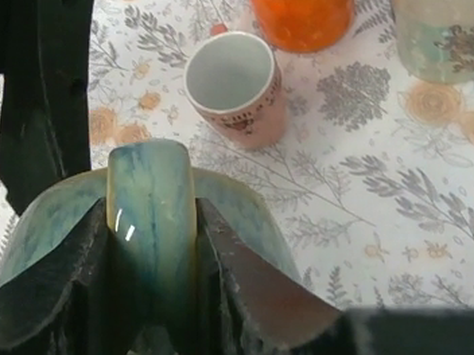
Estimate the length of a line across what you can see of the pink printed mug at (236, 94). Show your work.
Real size ~ 6.5 cm
Endpoints: (209, 122), (273, 58)
Size in the image = sqrt((273 - 209)**2 + (122 - 58)**2) = 91 px
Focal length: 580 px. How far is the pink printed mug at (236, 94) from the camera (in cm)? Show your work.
Depth = focal length * real size / size in the image = 580 * 6.5 / 91 = 41.4 cm
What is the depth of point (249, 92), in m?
0.420
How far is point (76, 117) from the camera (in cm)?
18.7
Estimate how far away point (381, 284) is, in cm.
40.4
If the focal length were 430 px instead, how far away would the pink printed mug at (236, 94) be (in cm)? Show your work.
Depth = focal length * real size / size in the image = 430 * 6.5 / 91 = 30.7 cm
